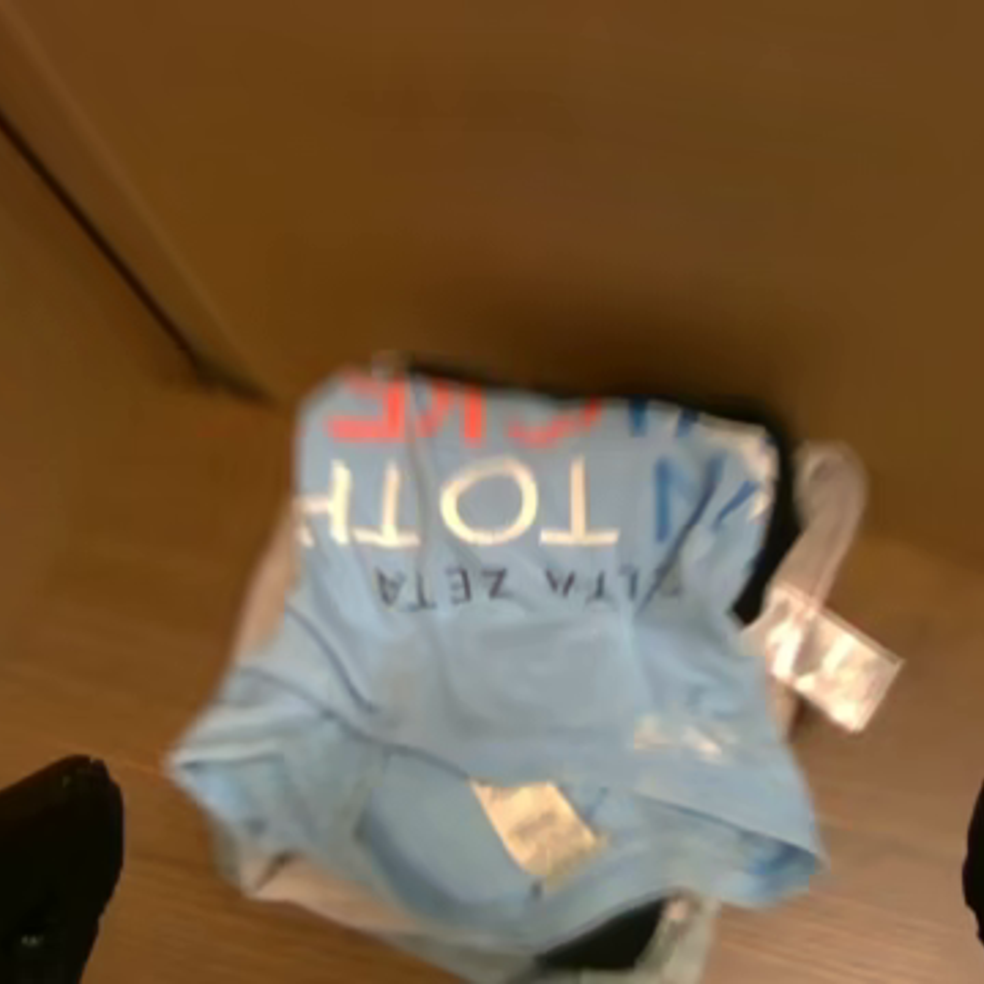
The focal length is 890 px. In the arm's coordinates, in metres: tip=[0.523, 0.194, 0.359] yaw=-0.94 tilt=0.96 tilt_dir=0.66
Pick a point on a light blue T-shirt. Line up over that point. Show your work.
Light blue T-shirt: pixel (501, 651)
Where the gripper would land: (572, 929)
Error right in the picture ≈ -0.027 m
Error up in the picture ≈ 0.094 m
Picture right, in the arm's axes = (cos(yaw), sin(yaw)) = (cos(-0.94), sin(-0.94)) = (0.590, -0.808)
Picture up, in the arm's axes = (-sin(yaw), cos(yaw)) = (0.808, 0.590)
Move = error right · picture right + error up · picture up = -0.027 · (0.590, -0.808) + 0.094 · (0.808, 0.590) = (0.060, 0.077) m
Target = tip + move = (0.523, 0.194) + (0.060, 0.077) = (0.583, 0.271) m
Length of the move = √(0.060² + 0.077²) = 0.098 m
Already lined up (within 0.02 m)? 0.098 ≥ 0.02, so no
